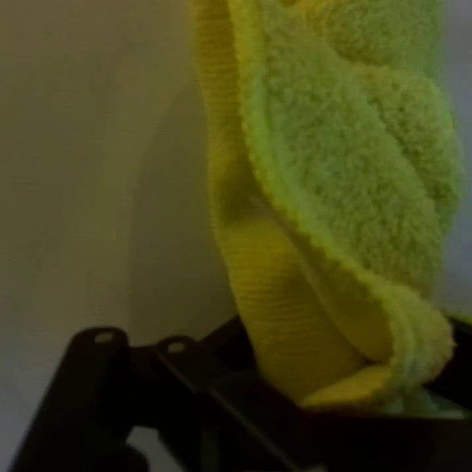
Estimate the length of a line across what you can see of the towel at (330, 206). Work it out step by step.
Actual size ≈ 7.4 cm
Edges: (212, 218), (462, 193)
Apparent size = √((462 - 212)² + (218 - 193)²) = 251 px
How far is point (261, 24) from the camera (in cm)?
11.6
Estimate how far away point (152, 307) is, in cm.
15.8
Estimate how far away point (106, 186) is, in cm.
15.2
